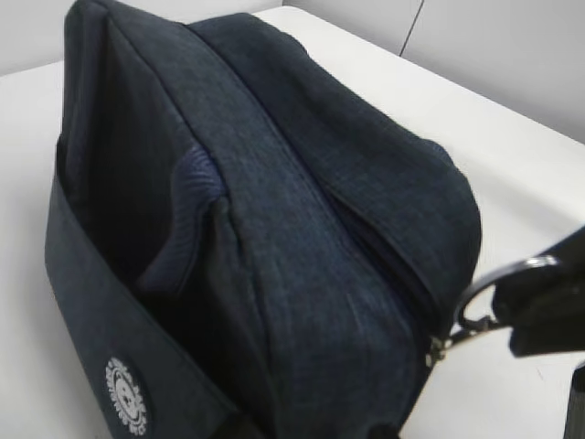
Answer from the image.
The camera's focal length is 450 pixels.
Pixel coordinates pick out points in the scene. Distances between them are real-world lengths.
The vector from pixel 3,178 to pixel 21,303 has a length of 8.9 cm.
The vector from pixel 35,119 to pixel 34,417 has a length of 20.2 cm.
The vector from pixel 10,93 to pixel 14,275 has a length of 15.5 cm.
